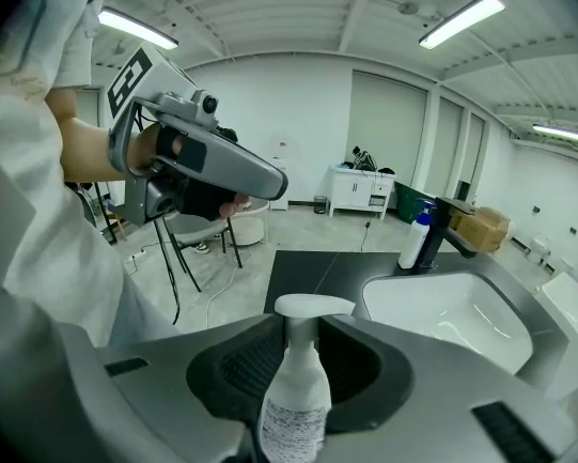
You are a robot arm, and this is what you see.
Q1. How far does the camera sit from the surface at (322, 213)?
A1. about 2.8 metres

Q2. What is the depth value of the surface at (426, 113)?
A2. about 2.1 metres

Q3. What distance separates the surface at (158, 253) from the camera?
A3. about 1.6 metres

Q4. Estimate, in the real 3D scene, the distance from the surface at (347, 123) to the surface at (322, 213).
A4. about 1.6 metres

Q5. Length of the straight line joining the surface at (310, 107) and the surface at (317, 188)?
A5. about 1.4 metres

